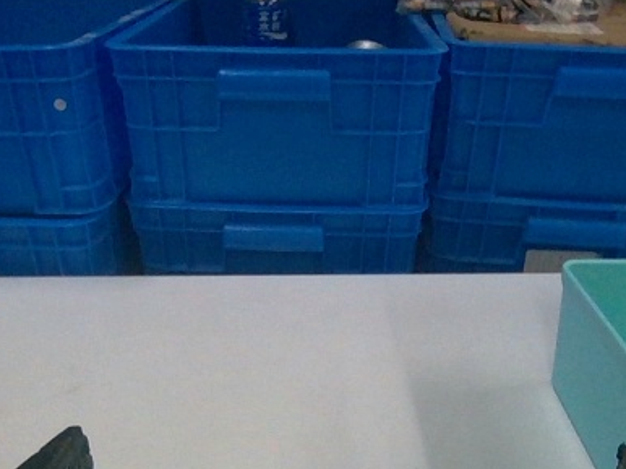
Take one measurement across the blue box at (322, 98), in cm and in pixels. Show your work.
Real span ≈ 29.0 cm
Edge pixels: (125, 97), (431, 100)
Span in the image = sqrt((431 - 125)^2 + (100 - 97)^2) = 306 px
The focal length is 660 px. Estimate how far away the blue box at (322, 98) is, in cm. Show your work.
Depth = focal length * real span / span in the image = 660 * 29.0 / 306 = 62.5 cm
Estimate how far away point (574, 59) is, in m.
0.623
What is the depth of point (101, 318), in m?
0.583
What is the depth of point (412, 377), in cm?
51.1
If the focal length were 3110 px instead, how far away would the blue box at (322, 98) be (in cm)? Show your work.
Depth = focal length * real span / span in the image = 3110 * 29.0 / 306 = 294.7 cm
